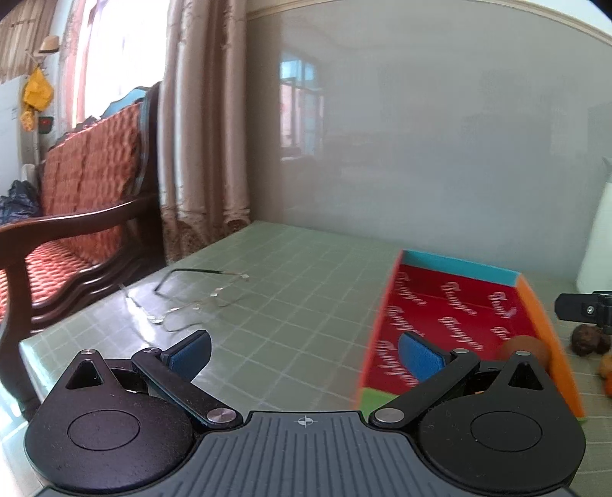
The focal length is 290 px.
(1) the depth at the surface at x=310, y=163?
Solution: About 59.0 centimetres.
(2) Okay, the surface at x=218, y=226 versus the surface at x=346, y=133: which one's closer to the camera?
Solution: The surface at x=346, y=133.
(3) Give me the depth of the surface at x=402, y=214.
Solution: About 53.8 centimetres.
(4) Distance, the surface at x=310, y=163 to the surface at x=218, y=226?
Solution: About 26.1 centimetres.
